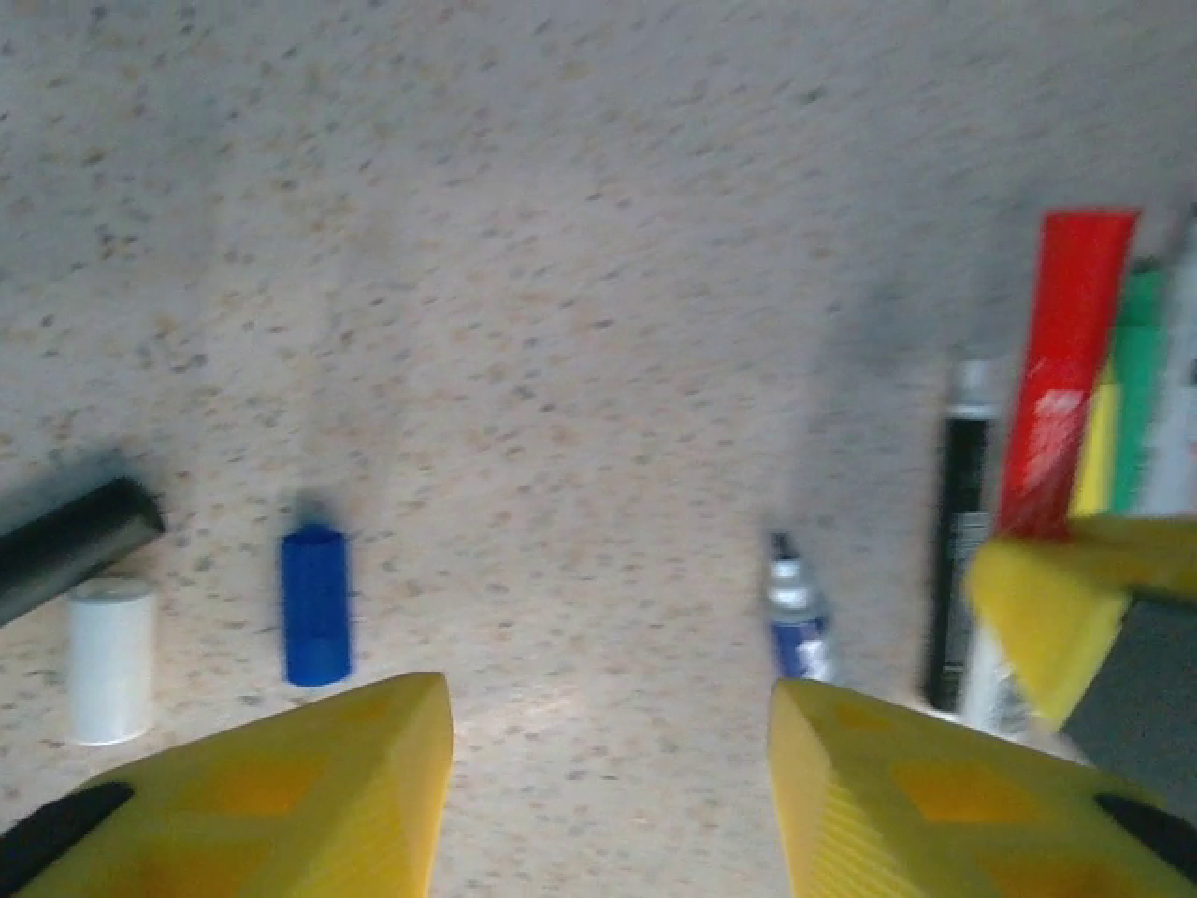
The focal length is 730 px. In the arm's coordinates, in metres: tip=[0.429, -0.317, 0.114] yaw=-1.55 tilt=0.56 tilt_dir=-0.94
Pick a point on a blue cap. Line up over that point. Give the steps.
Blue cap: at (313, 556)
Where the gripper would land: (428, 527)
Error right in the image: about -0.028 m
Error up in the image: about 0.001 m
Image right, in the arm's axes = (cos(yaw), sin(yaw)) = (cos(-1.55), sin(-1.55)) = (0.021, -1.000)
Image up, in the arm's axes = (-sin(yaw), cos(yaw)) = (1.000, 0.021)
Move = error right * image right + error up * image up = -0.028 * (0.021, -1.000) + 0.001 * (1.000, 0.021) = (0.000, 0.028) m
Target = tip + move = (0.429, -0.317) + (0.000, 0.028) = (0.429, -0.289) m
Length of the move = sqrt(0.000^2 + 0.028^2) = 0.028 m
Lined up before the move (within 0.02 m)? 0.028 >= 0.02, so no
